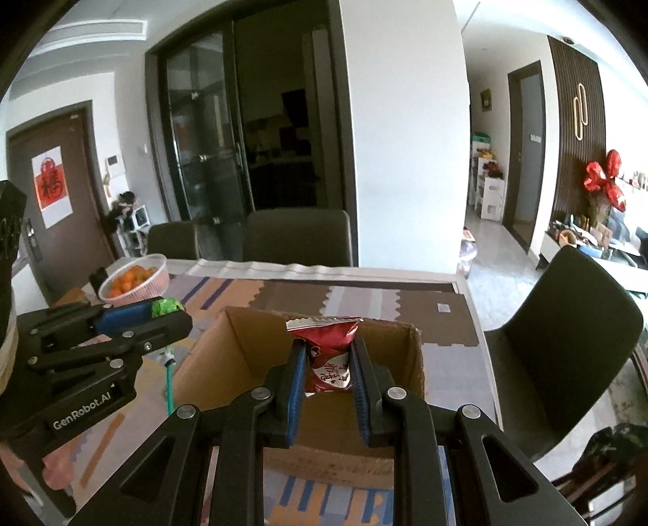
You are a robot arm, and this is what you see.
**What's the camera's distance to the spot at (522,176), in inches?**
91.2

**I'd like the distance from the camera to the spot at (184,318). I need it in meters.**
0.137

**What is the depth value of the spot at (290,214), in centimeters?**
77.5

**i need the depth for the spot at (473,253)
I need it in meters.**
1.670

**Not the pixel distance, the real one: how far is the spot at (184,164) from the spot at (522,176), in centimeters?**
375.9

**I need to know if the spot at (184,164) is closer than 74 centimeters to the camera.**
No

